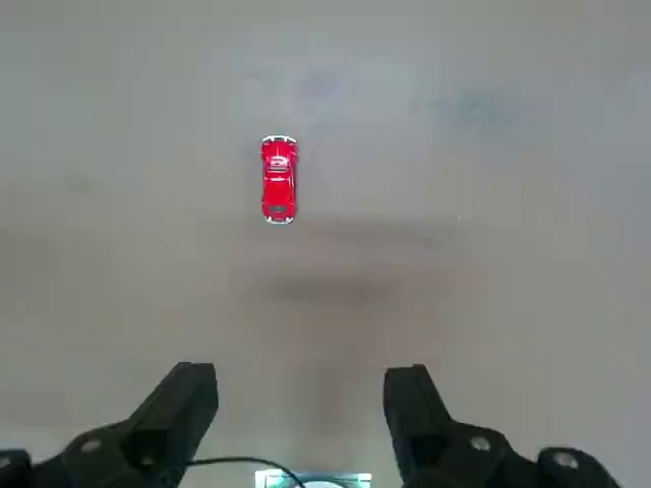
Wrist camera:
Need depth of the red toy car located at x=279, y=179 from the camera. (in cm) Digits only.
51.2

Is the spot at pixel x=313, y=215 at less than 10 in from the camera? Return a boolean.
false

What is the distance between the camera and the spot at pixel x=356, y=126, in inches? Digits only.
20.5

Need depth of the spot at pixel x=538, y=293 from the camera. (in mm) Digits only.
583

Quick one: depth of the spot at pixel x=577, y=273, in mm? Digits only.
575

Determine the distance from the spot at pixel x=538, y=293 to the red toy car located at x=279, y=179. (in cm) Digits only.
41.4

